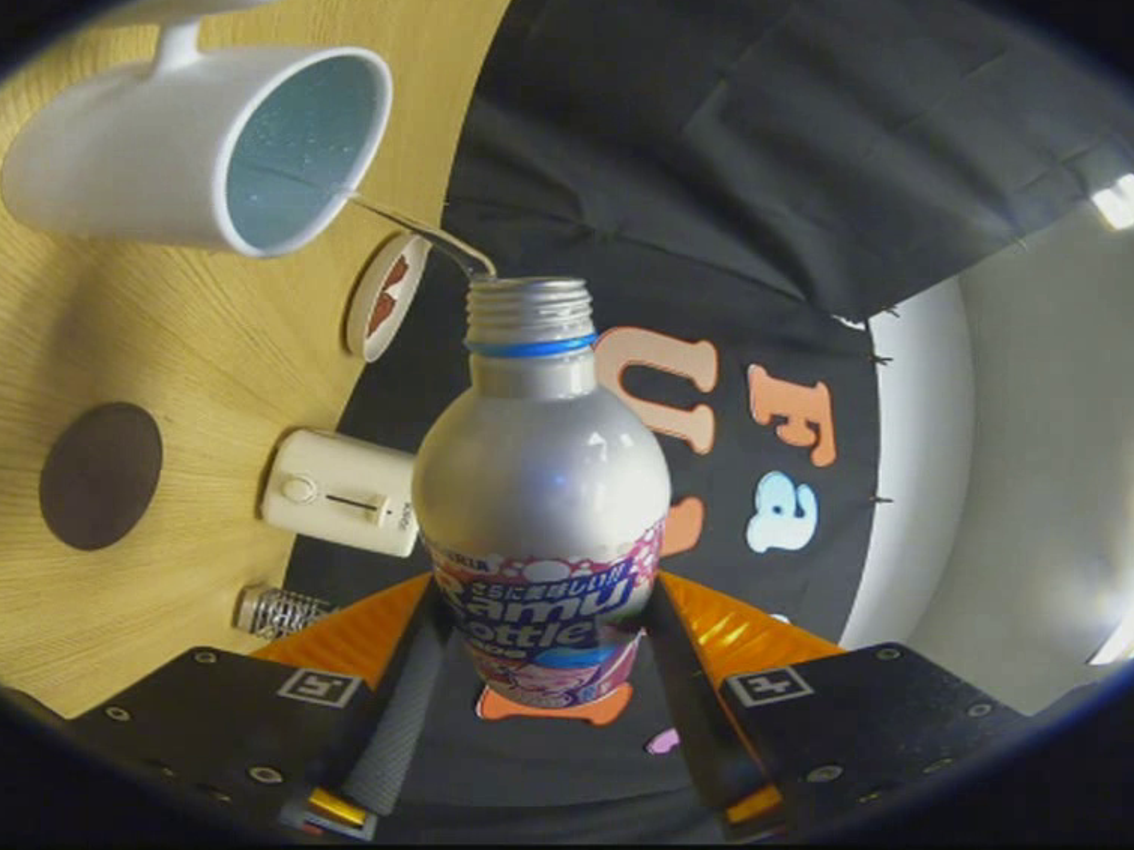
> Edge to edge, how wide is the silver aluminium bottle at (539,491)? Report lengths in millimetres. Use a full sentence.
The span of the silver aluminium bottle at (539,491) from edge to edge is 59 mm.
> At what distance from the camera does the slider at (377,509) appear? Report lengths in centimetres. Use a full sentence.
Looking through the camera, the slider at (377,509) is about 48 cm away.
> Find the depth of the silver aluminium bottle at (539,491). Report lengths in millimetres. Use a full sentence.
The silver aluminium bottle at (539,491) lies at roughly 99 mm from the camera.
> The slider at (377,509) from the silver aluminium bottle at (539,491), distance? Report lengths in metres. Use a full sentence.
The distance of the slider at (377,509) from the silver aluminium bottle at (539,491) is about 0.43 m.
